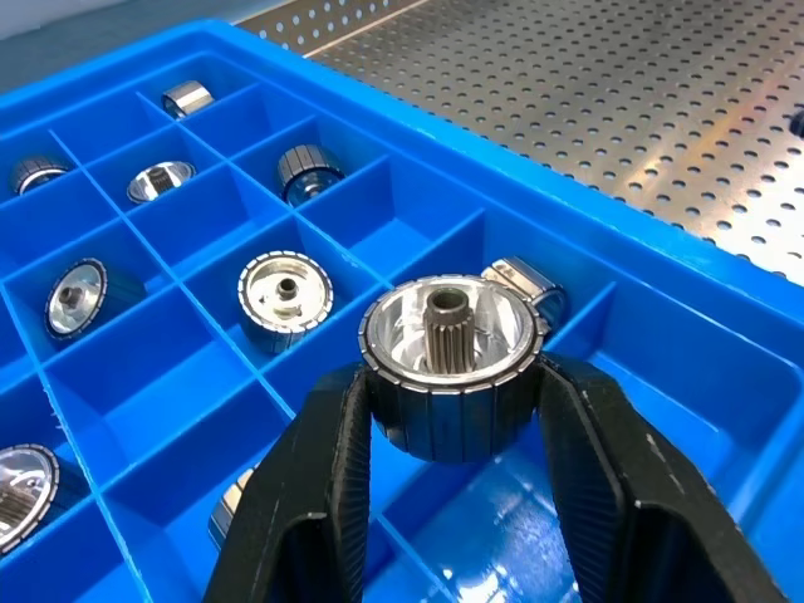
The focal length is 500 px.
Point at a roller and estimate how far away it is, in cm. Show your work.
Position in the image: (449, 367)
Opposite edges: (453, 277), (453, 461)
Size in the image = 461 - 277 = 184 px
Physical size ≈ 3.7 cm
Distance = focal length × physical size / size in the image = 500 × 3.7 / 184 = 10.1 cm
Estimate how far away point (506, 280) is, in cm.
15.5
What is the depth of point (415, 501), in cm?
13.4
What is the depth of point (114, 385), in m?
0.176
